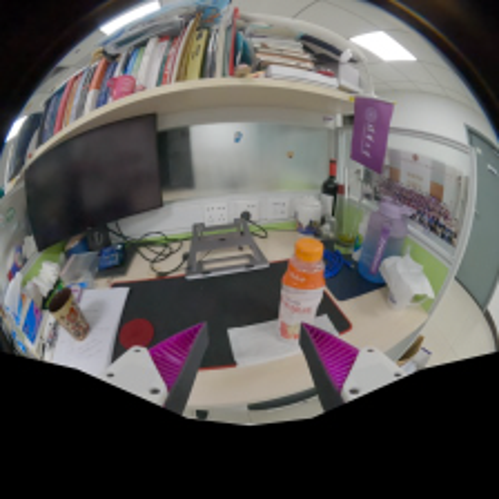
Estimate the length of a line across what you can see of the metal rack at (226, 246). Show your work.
Physical size ≈ 20.2 cm
Opposite edges: (188, 253), (254, 242)
Apparent size = sqrt((254 - 188)^2 + (253 - 242)^2) = 67 px
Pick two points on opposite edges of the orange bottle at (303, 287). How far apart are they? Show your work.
Physical size ≈ 5.7 cm
Opposite edges: (281, 285), (321, 289)
Apparent size = sqrt((321 - 281)^2 + (289 - 285)^2) = 40 px
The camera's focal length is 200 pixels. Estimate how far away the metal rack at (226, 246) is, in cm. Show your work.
Distance from the camera = focal length * physical size / apparent size = 200 * 20.2 / 67 = 60.3 cm
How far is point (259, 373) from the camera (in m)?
0.276
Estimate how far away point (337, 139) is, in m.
0.611
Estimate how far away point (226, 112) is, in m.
0.540
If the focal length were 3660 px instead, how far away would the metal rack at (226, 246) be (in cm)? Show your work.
Distance from the camera = focal length * physical size / apparent size = 3660 * 20.2 / 67 = 1103.5 cm
